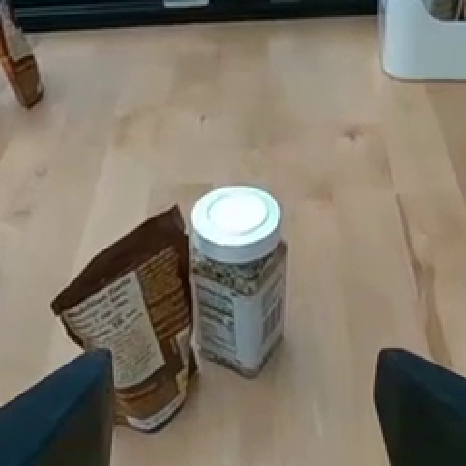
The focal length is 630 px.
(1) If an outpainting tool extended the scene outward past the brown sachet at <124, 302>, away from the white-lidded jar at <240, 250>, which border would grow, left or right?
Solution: left
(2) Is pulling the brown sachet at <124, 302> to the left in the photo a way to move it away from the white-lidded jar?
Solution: yes
